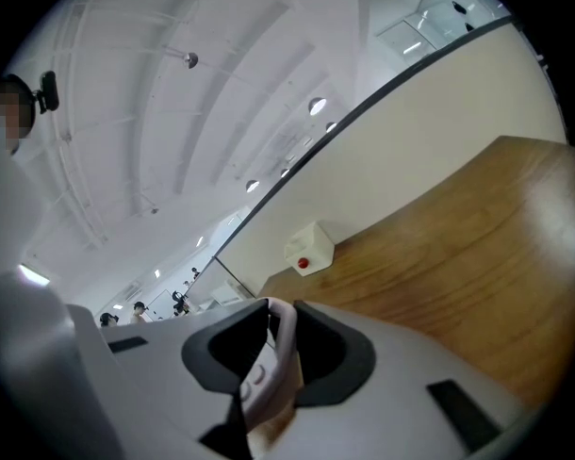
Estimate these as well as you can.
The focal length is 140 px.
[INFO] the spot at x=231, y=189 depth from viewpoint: 5.24 m
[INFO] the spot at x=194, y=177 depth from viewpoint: 3.66 m
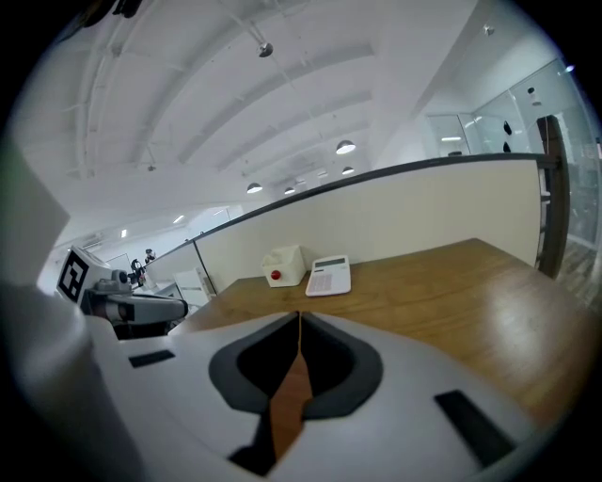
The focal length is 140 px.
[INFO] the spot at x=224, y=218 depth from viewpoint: 5.22 m
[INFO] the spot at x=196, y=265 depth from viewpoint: 0.78 m
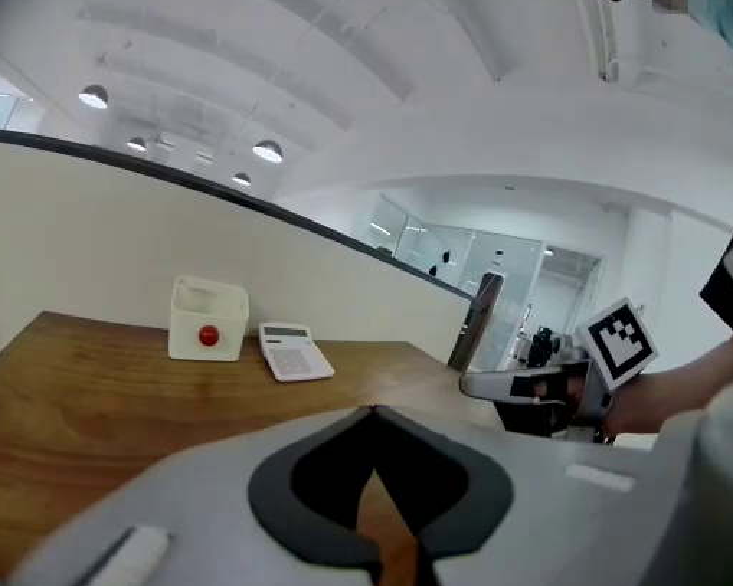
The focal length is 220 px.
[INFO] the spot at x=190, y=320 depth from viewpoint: 0.27 m
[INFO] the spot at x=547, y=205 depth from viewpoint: 2.62 m
